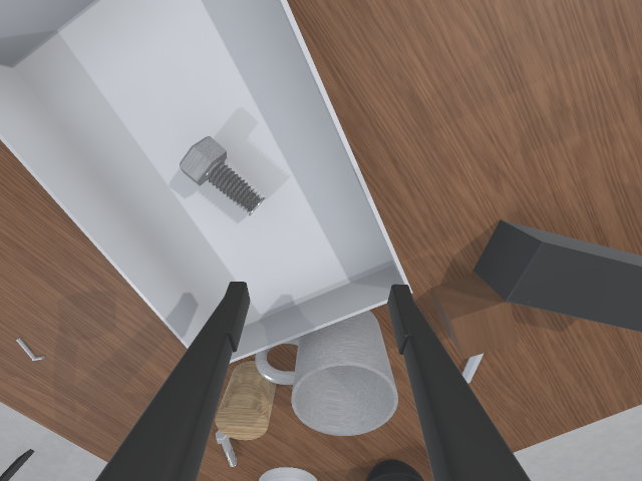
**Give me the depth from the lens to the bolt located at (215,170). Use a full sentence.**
Relative to the camera, the bolt located at (215,170) sits at a depth of 19 cm.

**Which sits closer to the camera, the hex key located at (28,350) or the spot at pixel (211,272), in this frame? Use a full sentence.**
Of the hex key located at (28,350) and the spot at pixel (211,272), the camera is closer to the spot at pixel (211,272).

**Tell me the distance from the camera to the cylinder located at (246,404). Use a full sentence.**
From the viewpoint of this photo, the cylinder located at (246,404) is 26 cm away.

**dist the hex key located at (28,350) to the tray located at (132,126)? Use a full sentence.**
The direct distance between the hex key located at (28,350) and the tray located at (132,126) works out to 29 cm.

